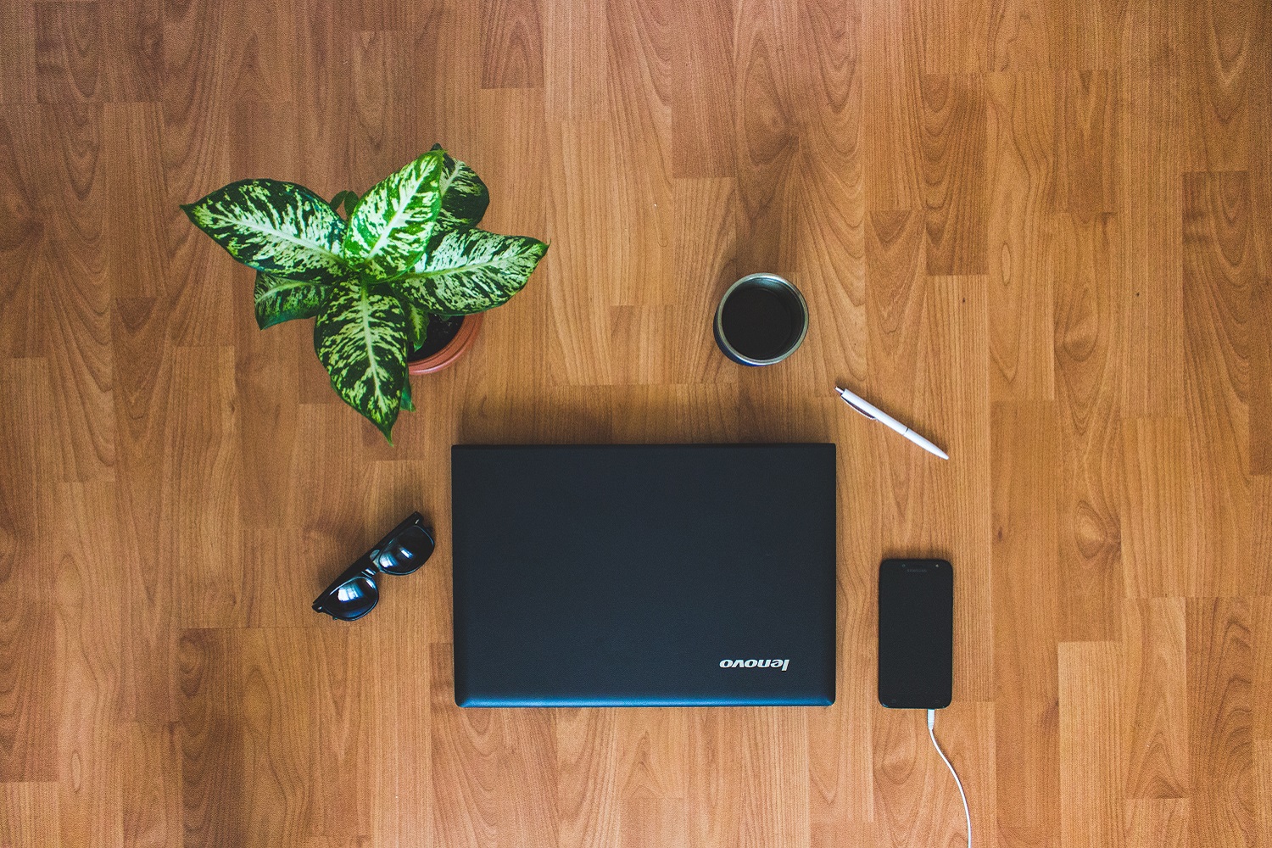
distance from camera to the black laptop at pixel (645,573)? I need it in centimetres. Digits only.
90.5
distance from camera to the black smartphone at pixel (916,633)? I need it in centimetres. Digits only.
92.5
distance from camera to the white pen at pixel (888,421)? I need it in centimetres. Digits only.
91.8
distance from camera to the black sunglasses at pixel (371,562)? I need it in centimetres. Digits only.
89.9
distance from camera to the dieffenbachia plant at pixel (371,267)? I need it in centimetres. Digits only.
68.7
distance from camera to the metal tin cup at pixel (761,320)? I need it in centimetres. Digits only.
89.5
